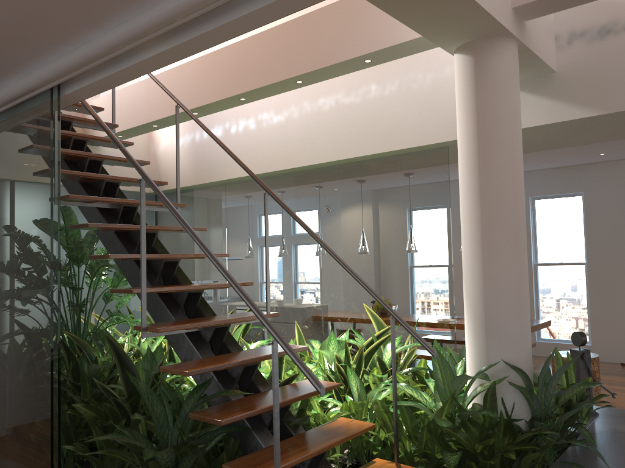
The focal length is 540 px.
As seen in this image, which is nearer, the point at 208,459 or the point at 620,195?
the point at 208,459

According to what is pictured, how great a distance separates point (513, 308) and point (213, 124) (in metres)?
3.62

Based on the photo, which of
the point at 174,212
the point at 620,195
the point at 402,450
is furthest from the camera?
the point at 620,195

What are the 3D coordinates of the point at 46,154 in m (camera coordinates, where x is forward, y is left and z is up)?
(2.51, 1.23, 0.37)

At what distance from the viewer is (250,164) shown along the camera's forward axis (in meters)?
4.99

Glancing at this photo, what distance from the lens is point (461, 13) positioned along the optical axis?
2.48 meters

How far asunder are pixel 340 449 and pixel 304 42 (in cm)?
253

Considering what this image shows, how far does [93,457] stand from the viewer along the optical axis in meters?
2.58

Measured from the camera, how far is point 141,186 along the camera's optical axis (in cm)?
242

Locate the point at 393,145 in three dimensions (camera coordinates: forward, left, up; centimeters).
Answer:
(402, -61, 66)

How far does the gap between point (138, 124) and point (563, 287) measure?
20.3 ft

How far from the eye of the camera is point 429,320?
3968mm

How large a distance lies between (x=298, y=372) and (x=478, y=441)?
4.62 ft

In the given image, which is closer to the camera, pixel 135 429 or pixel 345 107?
pixel 135 429

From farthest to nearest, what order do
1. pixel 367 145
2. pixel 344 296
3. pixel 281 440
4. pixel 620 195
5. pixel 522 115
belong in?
1. pixel 620 195
2. pixel 344 296
3. pixel 367 145
4. pixel 522 115
5. pixel 281 440

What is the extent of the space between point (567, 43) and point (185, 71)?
282 cm

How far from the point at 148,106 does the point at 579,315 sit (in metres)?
6.36

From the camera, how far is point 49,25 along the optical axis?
1.98 m

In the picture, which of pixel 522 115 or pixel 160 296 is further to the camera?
pixel 522 115

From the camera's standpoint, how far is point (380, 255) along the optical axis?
4.25 m

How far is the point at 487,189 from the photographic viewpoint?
272 cm

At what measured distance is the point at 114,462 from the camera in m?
2.40

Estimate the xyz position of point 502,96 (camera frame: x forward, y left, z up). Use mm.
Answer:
(2733, -960, 695)
